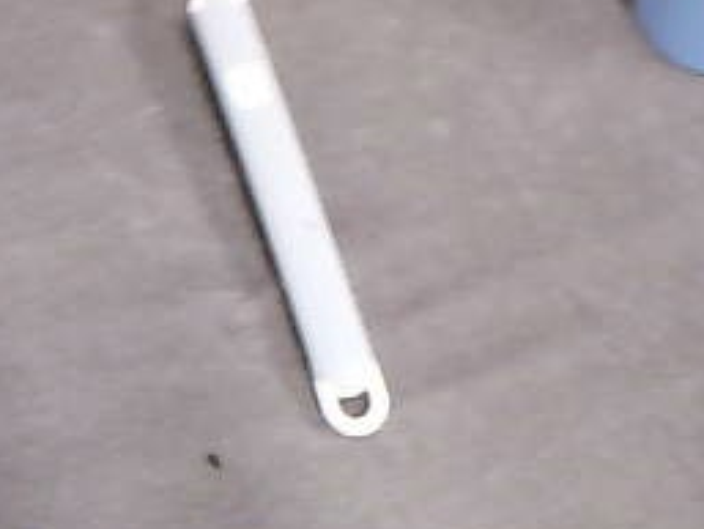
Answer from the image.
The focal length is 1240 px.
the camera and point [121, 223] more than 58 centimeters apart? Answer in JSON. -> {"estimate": false}
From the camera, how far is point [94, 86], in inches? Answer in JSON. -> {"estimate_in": 16.6}
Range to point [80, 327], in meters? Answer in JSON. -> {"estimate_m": 0.372}
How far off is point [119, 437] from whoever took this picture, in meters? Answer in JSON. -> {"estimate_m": 0.355}
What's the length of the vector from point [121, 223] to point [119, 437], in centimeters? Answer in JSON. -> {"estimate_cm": 7.3}
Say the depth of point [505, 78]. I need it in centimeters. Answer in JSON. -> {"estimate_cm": 46.5}
